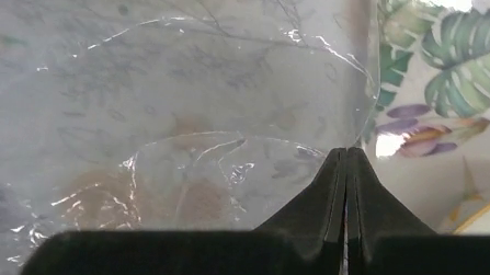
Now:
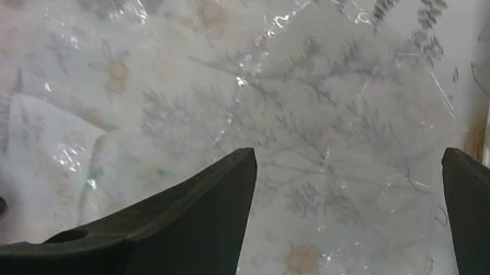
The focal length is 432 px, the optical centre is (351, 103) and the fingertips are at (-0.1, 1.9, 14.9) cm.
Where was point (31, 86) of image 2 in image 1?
out of view
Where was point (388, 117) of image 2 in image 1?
out of view
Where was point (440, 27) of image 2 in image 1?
out of view
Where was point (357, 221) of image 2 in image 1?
[249, 84]
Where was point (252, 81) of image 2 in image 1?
out of view
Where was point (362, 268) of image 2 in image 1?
[254, 136]
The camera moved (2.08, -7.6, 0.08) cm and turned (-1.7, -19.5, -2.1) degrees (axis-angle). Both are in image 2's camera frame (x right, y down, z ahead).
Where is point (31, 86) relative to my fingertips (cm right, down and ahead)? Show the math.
Match in image 1: out of view, so can't triangulate
Estimated depth ≈ 23.0 cm
Right of the camera ≈ -17.3 cm
Down from the camera ≈ -0.9 cm
From the fingertips = (right, down, depth) - fingertips = (-17.3, -0.9, 23.0) - (-0.1, 1.9, 14.9) = (-17.2, -2.8, 8.1) cm
Between the fingers? no
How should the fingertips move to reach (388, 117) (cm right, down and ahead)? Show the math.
Match in image 1: out of view, so can't triangulate
Estimated depth ≈ 20.3 cm
Right of the camera = (x - centre x) · depth / focal length = (388 - 351) · 20.3 / 432 = 1.7 cm
Down from the camera = (y - centre y) · depth / focal length = (117 - 103) · 20.3 / 432 = 0.7 cm
From the fingertips = (right, down, depth) - fingertips = (1.7, 0.7, 20.3) - (-0.1, 1.9, 14.9) = (1.8, -1.2, 5.4) cm
Between the fingers? no
